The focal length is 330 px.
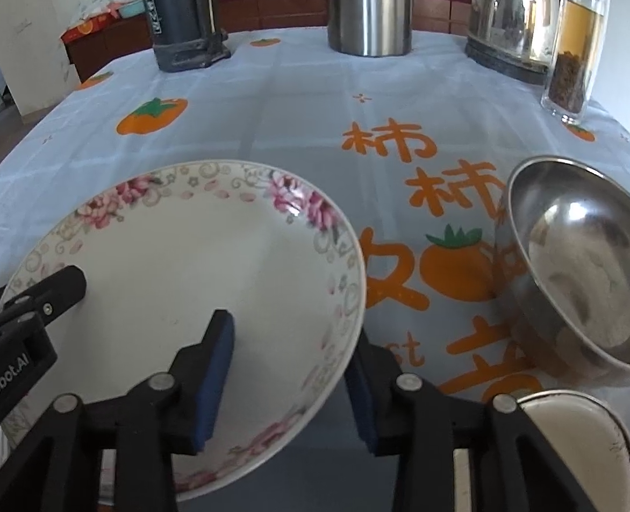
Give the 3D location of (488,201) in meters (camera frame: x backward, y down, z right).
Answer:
(-0.205, -0.036, 0.122)

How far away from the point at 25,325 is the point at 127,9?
262.8 cm

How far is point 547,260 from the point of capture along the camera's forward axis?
139 millimetres

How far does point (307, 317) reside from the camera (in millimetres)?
127

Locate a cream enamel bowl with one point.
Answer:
[575,450]

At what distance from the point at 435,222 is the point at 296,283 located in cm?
10.7

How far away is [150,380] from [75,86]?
3.194m

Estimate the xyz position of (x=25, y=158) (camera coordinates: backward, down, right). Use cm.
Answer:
(-29.8, -12.6, -38.3)

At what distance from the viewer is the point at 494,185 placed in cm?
21.6

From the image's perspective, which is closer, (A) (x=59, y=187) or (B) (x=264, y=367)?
(B) (x=264, y=367)

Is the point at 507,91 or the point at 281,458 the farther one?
the point at 507,91

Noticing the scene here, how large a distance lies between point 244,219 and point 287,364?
3.15 inches

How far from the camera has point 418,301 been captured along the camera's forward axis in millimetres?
162

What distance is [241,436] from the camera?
9.7cm

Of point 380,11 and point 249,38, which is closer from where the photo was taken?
point 380,11

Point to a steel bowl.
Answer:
[597, 262]

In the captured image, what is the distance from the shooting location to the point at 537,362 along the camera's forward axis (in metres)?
0.118

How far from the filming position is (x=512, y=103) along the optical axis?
311mm

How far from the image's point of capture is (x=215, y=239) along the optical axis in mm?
163
